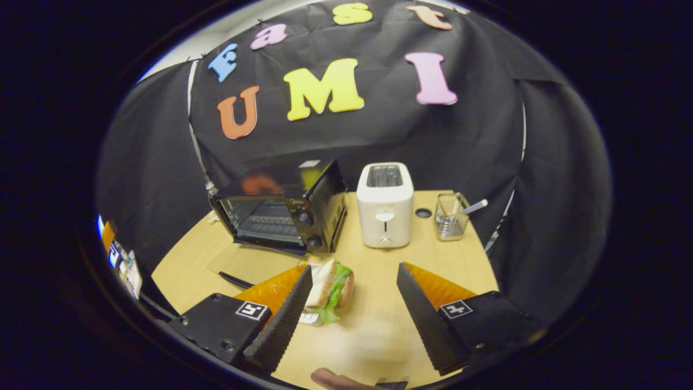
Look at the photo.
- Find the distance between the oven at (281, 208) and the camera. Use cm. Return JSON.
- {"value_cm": 56.1}
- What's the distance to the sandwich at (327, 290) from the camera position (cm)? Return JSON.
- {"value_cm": 22.4}
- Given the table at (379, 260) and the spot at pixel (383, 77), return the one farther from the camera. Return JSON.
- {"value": "spot at pixel (383, 77)"}
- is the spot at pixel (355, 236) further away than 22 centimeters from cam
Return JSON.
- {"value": true}
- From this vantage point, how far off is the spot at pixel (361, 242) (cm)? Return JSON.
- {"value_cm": 46.4}
